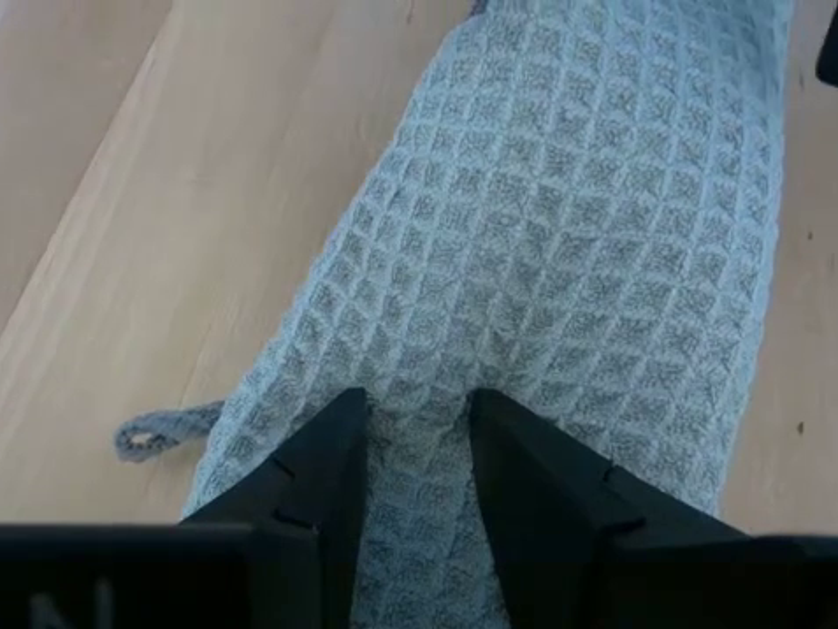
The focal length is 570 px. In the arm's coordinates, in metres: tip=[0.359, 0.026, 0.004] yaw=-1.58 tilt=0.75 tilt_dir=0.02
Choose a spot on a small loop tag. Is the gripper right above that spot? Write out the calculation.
Small loop tag: pixel (164, 431)
Spot straight below the gripper: (422, 420)
Error right in the picture ~ -0.052 m
Error up in the picture ~ -0.001 m
Picture right, in the arm's axes = (cos(yaw), sin(yaw)) = (cos(-1.58), sin(-1.58)) = (-0.009, -1.000)
Picture up, in the arm's axes = (-sin(yaw), cos(yaw)) = (1.000, -0.009)
Move = error right * picture right + error up * picture up = -0.052 * (-0.009, -1.000) + (-0.001) * (1.000, -0.009) = (-0.001, 0.052) m
Goal = tip + move = (0.359, 0.026) + (-0.001, 0.052) = (0.358, 0.078) m
Distance to move = sqrt((-0.001)**2 + 0.052**2) = 0.052 m
Lined up (within 0.02 m)? 0.052 >= 0.02, so no
